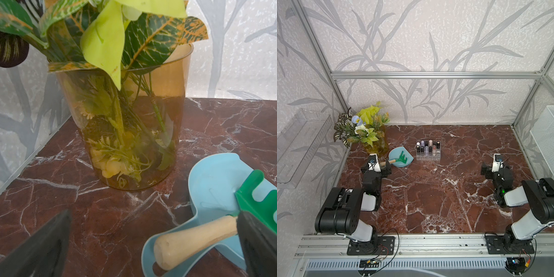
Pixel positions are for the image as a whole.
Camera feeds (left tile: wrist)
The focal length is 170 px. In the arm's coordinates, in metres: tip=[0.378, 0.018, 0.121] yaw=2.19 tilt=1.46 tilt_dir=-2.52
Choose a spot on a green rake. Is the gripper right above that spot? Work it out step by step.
Green rake: pixel (275, 199)
Where the gripper would land: (155, 266)
Error right in the picture ≈ 0.136 m
Error up in the picture ≈ 0.063 m
Picture right, in the arm's axes = (cos(yaw), sin(yaw)) = (cos(2.19), sin(2.19)) = (-0.580, 0.814)
Picture up, in the arm's axes = (-sin(yaw), cos(yaw)) = (-0.814, -0.580)
Move = error right × picture right + error up × picture up = 0.136 × (-0.580, 0.814) + 0.063 × (-0.814, -0.580) = (-0.130, 0.074) m
Target = tip + move = (0.378, 0.018) + (-0.130, 0.074) = (0.248, 0.092) m
Length of the move = √((-0.130)² + 0.074²) = 0.150 m
Lined up (within 0.02 m)? 0.150 ≥ 0.02, so no
